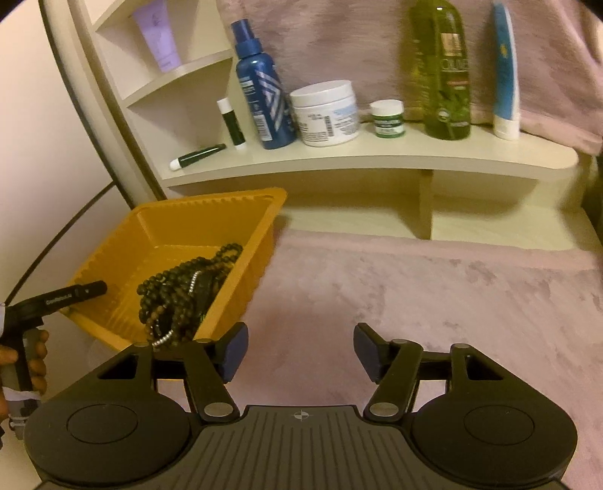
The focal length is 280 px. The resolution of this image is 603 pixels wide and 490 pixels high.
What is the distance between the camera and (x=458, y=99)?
0.184 meters

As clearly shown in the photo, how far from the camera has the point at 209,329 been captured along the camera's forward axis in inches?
7.29

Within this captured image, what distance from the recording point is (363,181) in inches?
13.56

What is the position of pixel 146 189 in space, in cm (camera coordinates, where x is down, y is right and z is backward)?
(-13.9, -30.4, -46.6)

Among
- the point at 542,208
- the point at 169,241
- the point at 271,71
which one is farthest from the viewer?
the point at 169,241

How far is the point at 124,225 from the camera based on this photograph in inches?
13.55

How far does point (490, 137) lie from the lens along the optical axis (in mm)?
205

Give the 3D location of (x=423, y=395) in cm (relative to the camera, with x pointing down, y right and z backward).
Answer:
(9.3, 8.2, -16.4)

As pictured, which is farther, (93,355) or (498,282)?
(93,355)

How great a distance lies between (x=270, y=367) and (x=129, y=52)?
416 mm

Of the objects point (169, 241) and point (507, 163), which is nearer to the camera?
point (507, 163)

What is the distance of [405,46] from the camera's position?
0.197 m

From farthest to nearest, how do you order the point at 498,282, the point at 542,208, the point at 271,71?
1. the point at 542,208
2. the point at 271,71
3. the point at 498,282

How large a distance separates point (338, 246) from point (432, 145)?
0.141 meters

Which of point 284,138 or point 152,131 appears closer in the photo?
point 284,138

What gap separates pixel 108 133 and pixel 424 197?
1.690 feet

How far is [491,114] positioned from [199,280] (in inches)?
13.27

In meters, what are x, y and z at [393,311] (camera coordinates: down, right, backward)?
(0.042, 0.075, -0.224)

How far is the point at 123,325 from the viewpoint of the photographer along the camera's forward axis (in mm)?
282

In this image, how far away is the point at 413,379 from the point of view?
6.8cm

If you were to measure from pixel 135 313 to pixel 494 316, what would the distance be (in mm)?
381

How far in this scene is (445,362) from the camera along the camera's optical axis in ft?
0.253

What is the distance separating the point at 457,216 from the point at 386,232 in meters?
0.090
